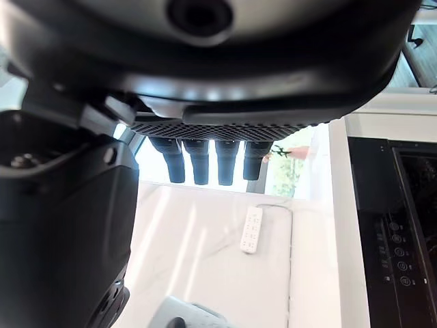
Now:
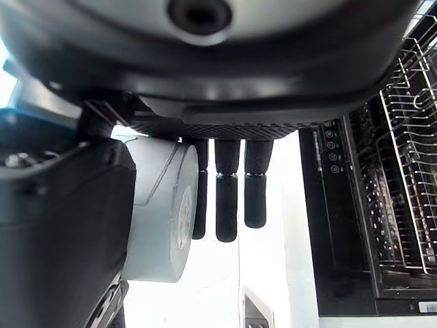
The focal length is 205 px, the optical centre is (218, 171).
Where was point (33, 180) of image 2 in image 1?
on the gripper
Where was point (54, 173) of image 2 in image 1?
on the gripper
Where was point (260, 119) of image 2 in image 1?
on the gripper
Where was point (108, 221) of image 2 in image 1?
on the gripper
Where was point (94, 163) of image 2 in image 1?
on the gripper
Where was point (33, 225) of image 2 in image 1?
on the gripper
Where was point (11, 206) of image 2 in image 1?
on the gripper
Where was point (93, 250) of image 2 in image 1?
on the gripper
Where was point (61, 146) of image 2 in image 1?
on the gripper
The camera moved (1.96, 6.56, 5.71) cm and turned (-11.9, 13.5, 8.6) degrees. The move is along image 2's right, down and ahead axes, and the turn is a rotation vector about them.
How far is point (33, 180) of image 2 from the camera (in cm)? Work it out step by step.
Match in image 1: it moves with the camera, so can't triangulate
Depth ≈ 4.3 cm
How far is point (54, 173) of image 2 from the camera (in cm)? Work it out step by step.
Match in image 1: it moves with the camera, so can't triangulate
Depth ≈ 4.6 cm
